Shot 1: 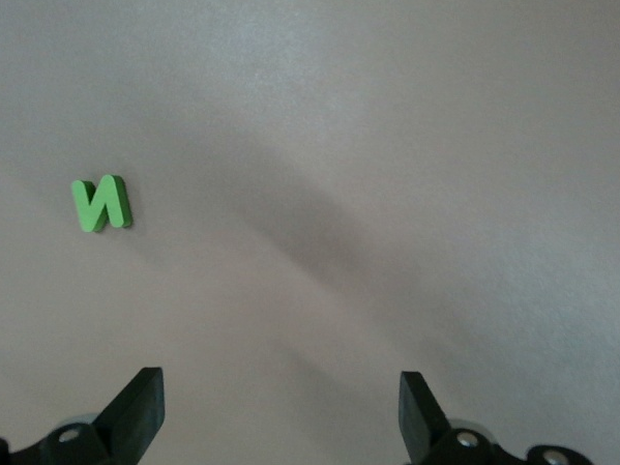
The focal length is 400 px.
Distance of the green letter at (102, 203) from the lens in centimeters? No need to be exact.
24
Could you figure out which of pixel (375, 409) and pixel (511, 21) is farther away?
pixel (375, 409)
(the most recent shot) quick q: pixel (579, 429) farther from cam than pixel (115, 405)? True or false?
true
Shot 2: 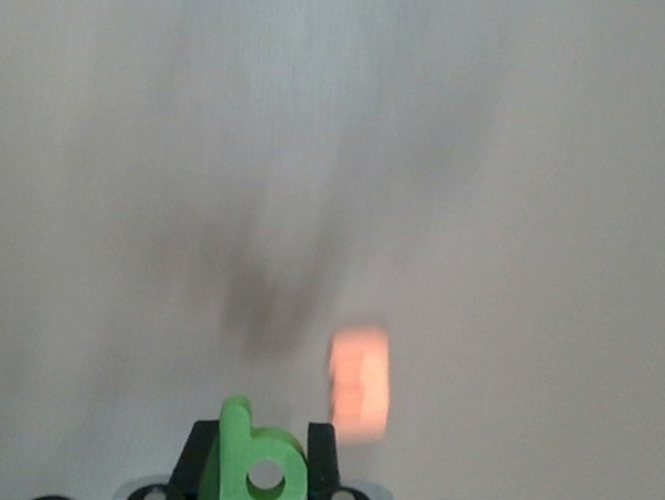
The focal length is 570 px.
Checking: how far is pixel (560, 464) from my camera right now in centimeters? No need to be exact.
22
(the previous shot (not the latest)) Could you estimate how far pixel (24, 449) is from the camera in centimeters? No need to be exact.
10
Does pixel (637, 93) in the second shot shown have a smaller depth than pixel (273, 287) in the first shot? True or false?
true
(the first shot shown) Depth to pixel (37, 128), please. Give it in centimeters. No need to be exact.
25
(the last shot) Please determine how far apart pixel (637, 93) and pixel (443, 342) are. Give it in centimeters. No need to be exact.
11
